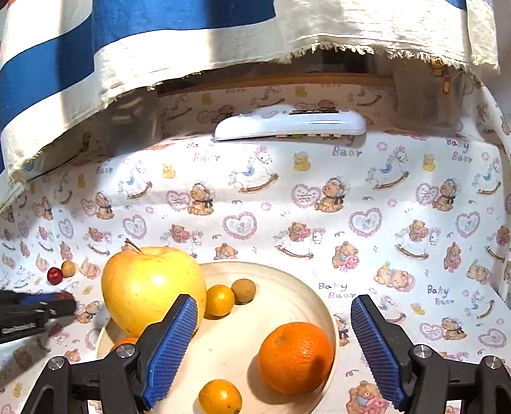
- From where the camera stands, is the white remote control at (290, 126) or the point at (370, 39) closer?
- the point at (370, 39)
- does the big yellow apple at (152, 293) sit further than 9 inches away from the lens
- no
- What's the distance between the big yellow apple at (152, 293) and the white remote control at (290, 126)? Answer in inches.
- about 6.9 inches
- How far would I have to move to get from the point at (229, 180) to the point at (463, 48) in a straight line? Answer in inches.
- about 9.5 inches
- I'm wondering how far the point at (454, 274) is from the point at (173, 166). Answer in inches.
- about 13.2 inches
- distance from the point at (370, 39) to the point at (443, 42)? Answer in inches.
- about 2.3 inches
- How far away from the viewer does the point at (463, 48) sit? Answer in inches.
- about 4.9 inches
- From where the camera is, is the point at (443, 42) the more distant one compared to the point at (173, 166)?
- no
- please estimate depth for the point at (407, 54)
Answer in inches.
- about 5.5 inches
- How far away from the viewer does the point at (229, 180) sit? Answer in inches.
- about 10.0 inches
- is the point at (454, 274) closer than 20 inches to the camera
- yes
